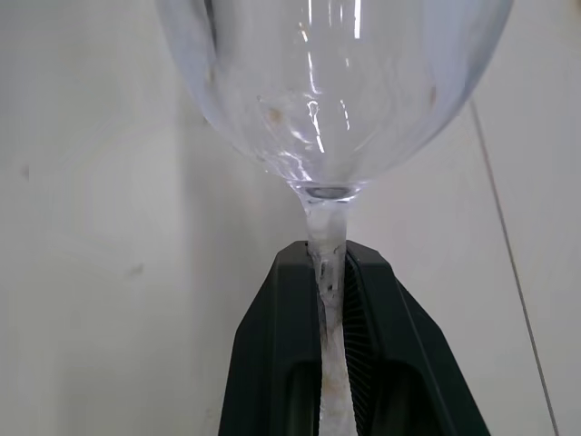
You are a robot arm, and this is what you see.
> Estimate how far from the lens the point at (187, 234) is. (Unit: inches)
Roughly 6.0 in
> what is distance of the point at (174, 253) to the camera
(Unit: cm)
Roughly 14.9 cm
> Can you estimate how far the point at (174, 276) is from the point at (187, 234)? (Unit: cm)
Roughly 1.9 cm
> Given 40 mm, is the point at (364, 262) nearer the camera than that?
Nope
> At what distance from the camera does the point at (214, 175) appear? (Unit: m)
Roughly 0.165 m
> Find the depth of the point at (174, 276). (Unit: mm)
Roughly 146 mm
